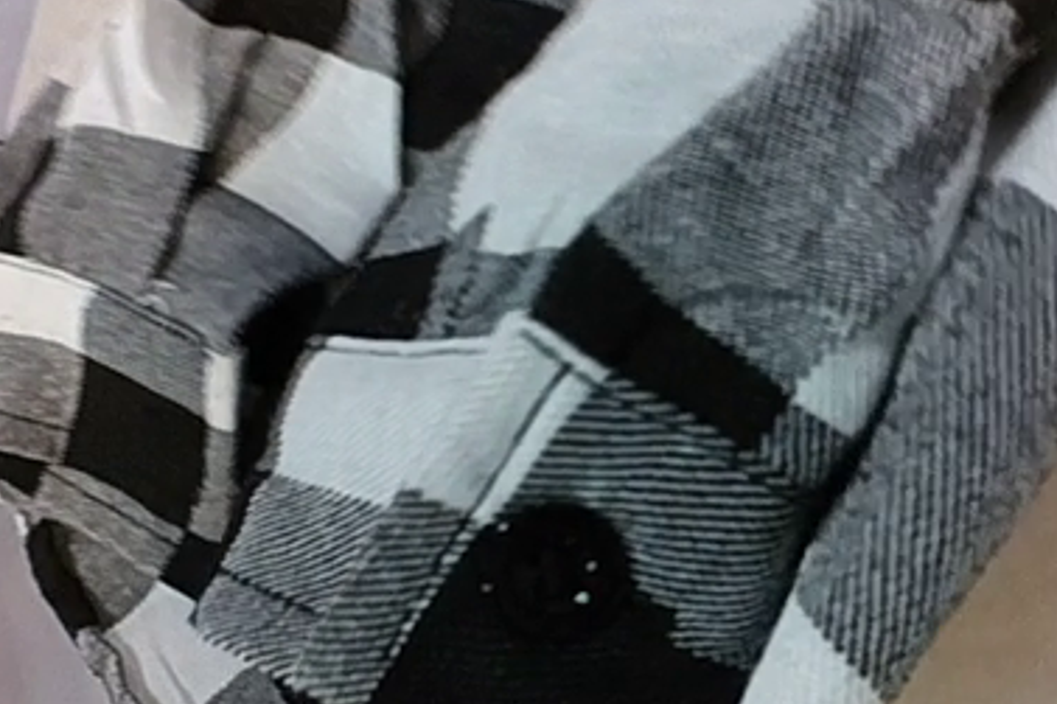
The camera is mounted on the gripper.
- breadth of the black button at 553,567: 15 millimeters.
- the cloth at 702,1 z distance from camera: 114 millimeters.
- lens-to-black button at 553,567 distance: 91 millimeters.
